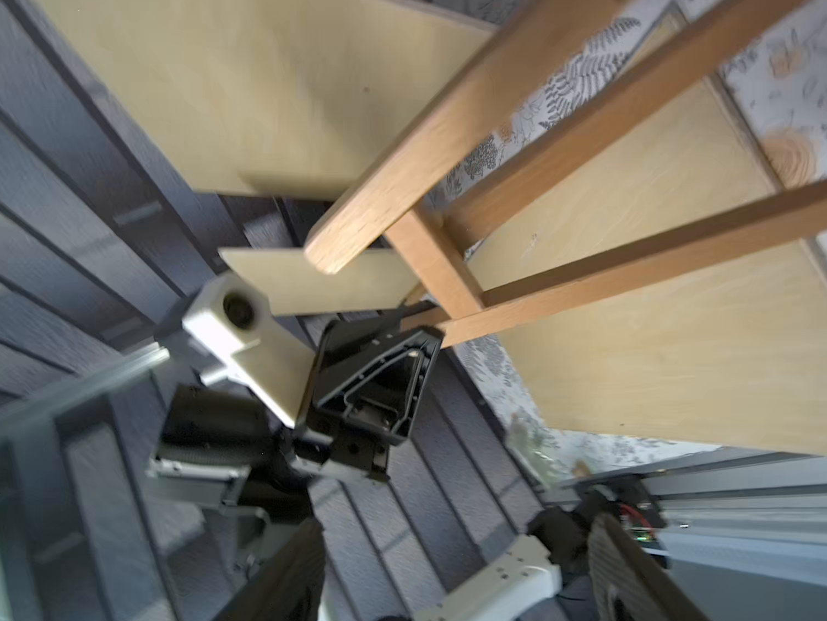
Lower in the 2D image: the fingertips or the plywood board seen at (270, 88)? the fingertips
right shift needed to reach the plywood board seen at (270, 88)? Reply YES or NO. NO
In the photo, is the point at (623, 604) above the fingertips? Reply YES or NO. NO
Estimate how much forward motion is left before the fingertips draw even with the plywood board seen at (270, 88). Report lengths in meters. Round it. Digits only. 0.32
